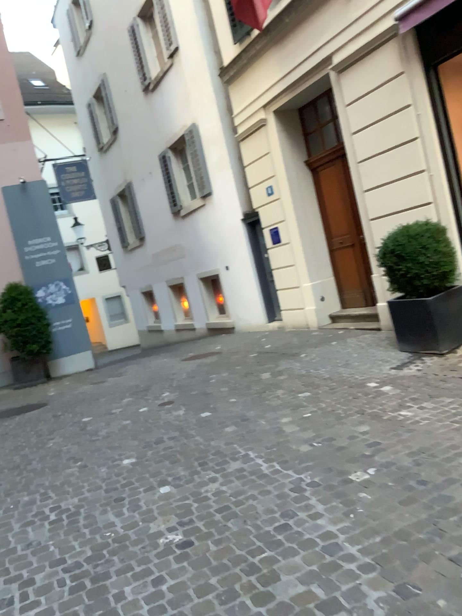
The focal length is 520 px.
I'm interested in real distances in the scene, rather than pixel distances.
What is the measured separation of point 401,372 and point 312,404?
104cm

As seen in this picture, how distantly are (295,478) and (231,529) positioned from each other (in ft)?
2.02

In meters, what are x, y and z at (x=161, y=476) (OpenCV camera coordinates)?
(-0.46, 1.16, 3.43)

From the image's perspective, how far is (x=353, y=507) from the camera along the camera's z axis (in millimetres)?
2617

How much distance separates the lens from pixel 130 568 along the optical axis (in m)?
2.42

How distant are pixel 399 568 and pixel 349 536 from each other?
31cm

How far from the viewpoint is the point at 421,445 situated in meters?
3.27

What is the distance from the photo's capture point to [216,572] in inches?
88.7

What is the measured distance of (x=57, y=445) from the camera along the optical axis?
466 cm

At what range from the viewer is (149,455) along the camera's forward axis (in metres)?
3.91

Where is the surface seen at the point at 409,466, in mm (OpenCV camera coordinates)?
(1040, 961, 2994)

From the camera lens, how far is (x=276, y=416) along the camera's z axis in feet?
14.4

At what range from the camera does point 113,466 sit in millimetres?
3785

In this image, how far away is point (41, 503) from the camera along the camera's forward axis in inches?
132

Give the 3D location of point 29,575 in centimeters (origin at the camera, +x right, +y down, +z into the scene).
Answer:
(-97, 132, 249)
